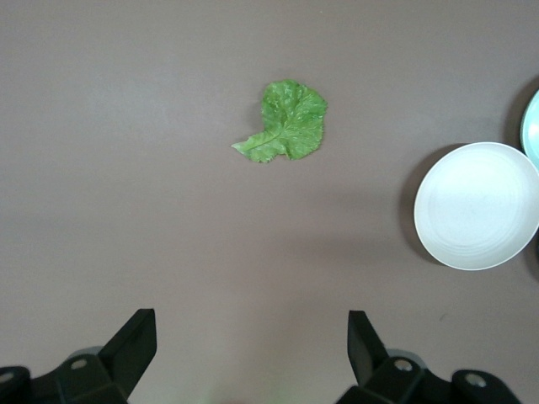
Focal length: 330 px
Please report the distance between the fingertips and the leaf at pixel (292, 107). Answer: 44.3 centimeters
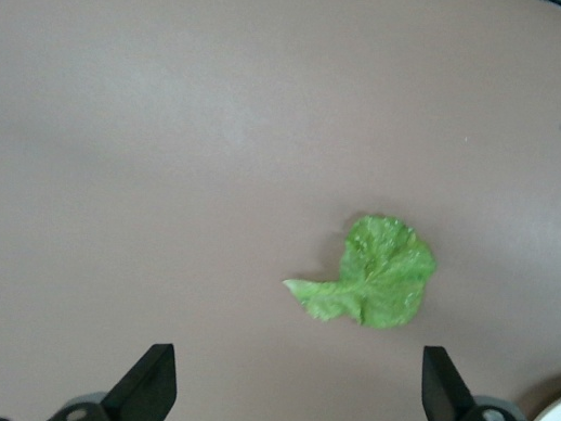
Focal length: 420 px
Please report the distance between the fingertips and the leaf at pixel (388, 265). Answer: 32.2 centimeters
